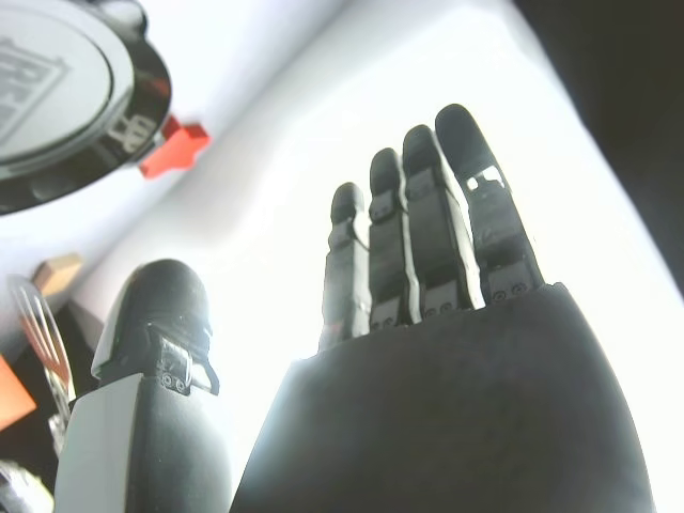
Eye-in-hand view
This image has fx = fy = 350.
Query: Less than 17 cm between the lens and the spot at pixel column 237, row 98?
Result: No.
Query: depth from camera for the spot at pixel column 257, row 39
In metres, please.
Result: 0.239 m.
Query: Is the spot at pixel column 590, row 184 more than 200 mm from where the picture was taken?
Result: Yes.
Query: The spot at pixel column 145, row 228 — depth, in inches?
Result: 14.7 in.
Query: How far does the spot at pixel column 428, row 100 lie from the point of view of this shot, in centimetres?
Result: 29.6 cm.
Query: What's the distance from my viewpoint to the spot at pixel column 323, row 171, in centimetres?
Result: 32.4 cm.
